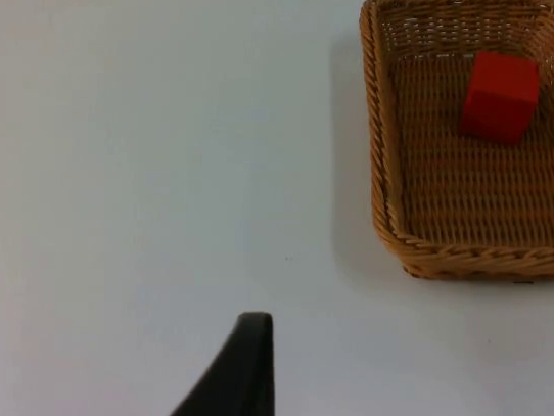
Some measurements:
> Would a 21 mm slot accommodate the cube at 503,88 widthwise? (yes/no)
No
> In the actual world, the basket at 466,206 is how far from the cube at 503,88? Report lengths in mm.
~96 mm
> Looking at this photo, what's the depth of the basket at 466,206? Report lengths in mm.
~480 mm
